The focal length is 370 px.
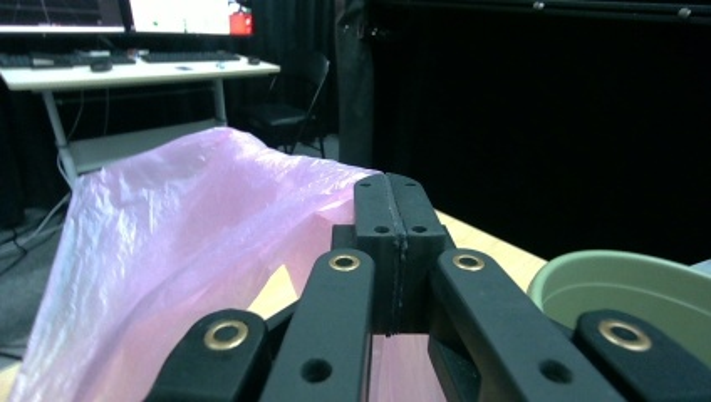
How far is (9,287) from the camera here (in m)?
1.360

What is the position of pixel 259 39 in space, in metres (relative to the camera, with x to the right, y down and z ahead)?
(-0.628, -1.057, 2.360)

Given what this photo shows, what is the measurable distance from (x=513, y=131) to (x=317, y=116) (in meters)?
1.332

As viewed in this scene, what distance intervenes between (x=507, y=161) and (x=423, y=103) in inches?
16.52

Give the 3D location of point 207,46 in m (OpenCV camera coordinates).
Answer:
(-0.805, -0.844, 1.962)

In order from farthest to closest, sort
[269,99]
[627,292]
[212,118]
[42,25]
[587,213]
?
1. [269,99]
2. [212,118]
3. [42,25]
4. [587,213]
5. [627,292]

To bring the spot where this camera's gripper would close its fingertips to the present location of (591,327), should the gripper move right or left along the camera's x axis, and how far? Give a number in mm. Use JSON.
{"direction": "right", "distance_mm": 28}

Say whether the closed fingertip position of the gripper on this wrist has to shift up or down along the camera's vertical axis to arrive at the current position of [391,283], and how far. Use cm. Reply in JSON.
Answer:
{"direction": "down", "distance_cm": 1.8}

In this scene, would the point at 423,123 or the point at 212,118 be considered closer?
the point at 423,123

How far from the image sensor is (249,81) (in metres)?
2.401

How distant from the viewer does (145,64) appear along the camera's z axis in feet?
5.178

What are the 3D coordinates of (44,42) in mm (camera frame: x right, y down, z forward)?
(-1271, -650, 1477)

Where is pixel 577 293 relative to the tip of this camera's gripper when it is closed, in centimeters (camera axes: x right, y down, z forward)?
(18.5, 7.9, 20.5)

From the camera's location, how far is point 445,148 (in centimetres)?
145.8

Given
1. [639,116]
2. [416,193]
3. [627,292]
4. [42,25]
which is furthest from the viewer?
[42,25]

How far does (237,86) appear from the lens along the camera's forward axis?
2.361 m

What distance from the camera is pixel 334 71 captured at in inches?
86.40

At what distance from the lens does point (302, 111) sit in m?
2.228

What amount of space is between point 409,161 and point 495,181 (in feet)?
1.346

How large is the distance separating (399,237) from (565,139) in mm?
1235

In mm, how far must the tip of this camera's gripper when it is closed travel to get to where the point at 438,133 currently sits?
1417

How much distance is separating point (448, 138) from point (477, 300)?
1.441 meters

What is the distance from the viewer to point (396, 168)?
1698 millimetres

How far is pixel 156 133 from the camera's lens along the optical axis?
1.882 m

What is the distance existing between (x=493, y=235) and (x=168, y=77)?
4.641 feet

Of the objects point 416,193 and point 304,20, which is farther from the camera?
point 304,20

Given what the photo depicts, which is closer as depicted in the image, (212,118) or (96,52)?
(96,52)
